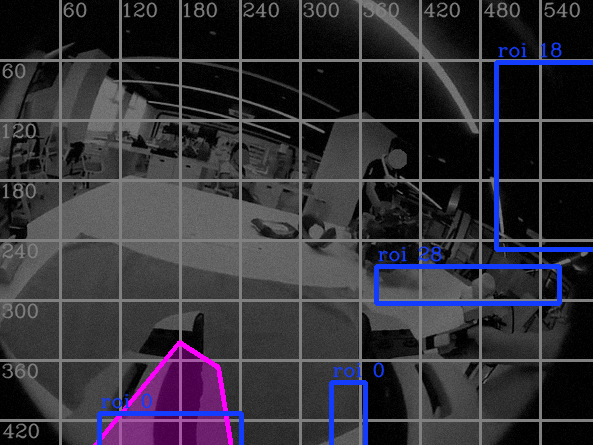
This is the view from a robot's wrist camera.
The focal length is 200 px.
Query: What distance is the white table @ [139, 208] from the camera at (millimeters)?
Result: It's 514 mm away.
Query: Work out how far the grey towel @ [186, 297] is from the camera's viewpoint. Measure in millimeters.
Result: The camera is 281 mm from the grey towel @ [186, 297].
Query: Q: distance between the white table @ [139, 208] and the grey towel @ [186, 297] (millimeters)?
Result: Roughly 438 mm.
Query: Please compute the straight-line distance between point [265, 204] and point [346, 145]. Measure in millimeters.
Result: roughly 1951 mm
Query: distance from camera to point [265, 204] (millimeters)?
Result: Looks like 2864 mm.
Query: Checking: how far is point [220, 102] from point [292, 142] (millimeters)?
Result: 2587 mm
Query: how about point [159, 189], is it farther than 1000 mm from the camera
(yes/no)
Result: No
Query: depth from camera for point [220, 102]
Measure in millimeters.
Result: It's 4873 mm away.
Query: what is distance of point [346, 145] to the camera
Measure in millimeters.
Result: I'd say 3379 mm.
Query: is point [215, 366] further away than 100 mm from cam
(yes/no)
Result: Yes
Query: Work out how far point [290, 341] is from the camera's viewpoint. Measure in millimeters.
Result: It's about 273 mm away.
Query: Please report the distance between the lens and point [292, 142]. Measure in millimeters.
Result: 5534 mm.
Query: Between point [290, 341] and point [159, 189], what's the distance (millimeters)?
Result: Just about 865 mm.
